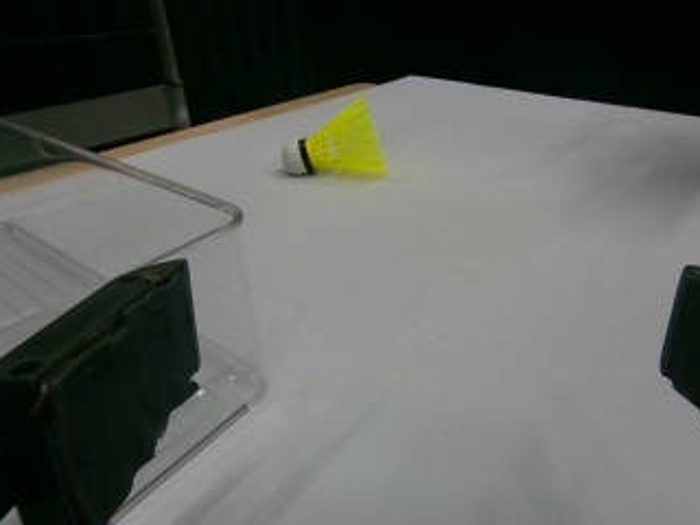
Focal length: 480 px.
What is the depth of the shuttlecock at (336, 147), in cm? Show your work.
True span ≈ 7.9 cm
Edge pixels: (283, 165), (376, 134)
Span in the image = √((376 − 283)² + (165 − 134)²) = 98 px
Distance = focal length × true span ÷ span in the image = 480 × 7.9 ÷ 98 = 38.7 cm
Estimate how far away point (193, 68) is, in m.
1.141
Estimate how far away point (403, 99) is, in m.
0.599
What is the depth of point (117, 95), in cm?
118.5
